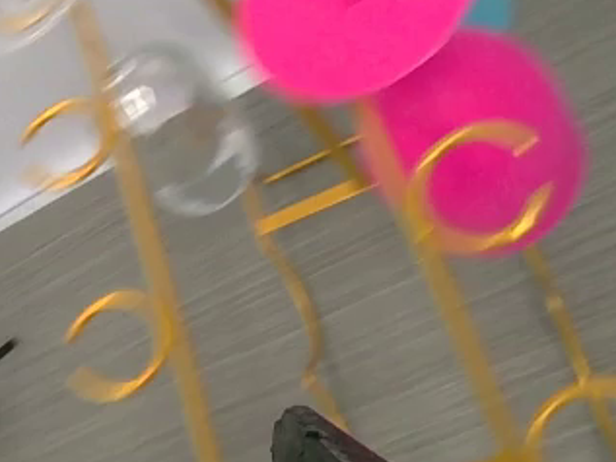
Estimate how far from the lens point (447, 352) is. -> 56.6 cm
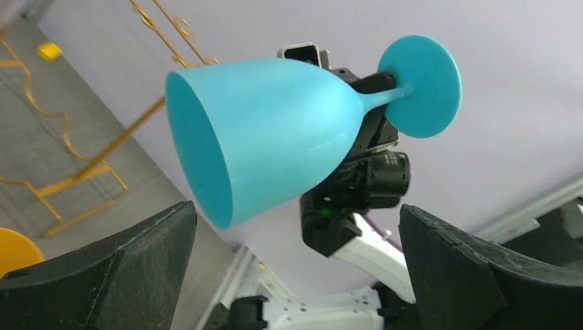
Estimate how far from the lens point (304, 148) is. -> 16.0 cm
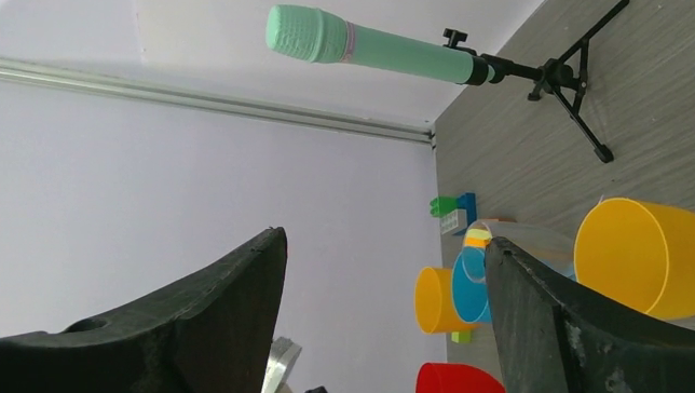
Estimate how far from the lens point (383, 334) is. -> 92.8 cm
